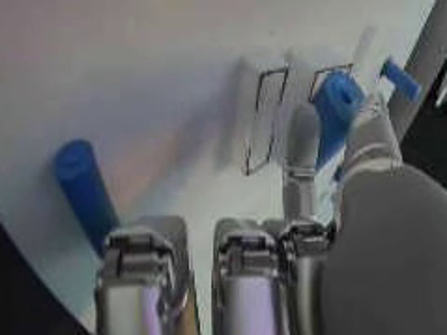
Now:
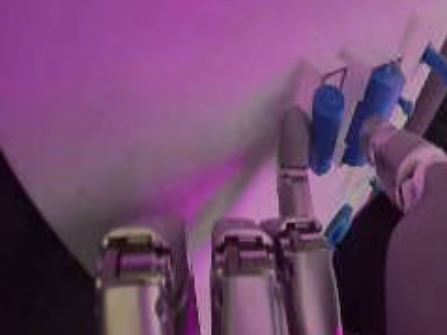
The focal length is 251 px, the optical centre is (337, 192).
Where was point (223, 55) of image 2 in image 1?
[155, 42]
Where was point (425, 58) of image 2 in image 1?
[385, 72]
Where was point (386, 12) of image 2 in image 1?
[337, 18]
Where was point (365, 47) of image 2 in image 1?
[309, 48]
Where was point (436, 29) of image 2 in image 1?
[399, 45]
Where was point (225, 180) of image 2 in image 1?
[160, 176]
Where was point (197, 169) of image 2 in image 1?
[129, 160]
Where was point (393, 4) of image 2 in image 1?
[346, 11]
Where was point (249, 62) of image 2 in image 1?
[183, 53]
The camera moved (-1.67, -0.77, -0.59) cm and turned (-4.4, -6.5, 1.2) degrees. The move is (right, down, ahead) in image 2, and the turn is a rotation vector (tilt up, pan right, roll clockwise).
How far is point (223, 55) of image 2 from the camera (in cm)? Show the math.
In image 1: (155, 42)
Lens distortion: too large to triangulate
Depth ≈ 7.7 cm
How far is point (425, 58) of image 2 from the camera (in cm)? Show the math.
In image 1: (385, 72)
Lens distortion: too large to triangulate
Depth ≈ 23.0 cm
